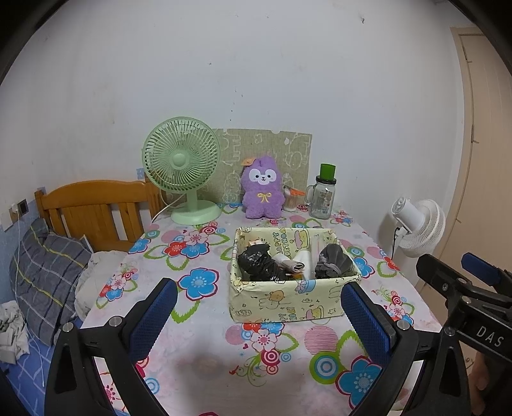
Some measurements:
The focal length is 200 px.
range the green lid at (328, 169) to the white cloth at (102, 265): 80.5 cm
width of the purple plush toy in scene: 13.0 cm
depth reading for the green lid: 59.7 cm
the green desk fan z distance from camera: 44.8 cm
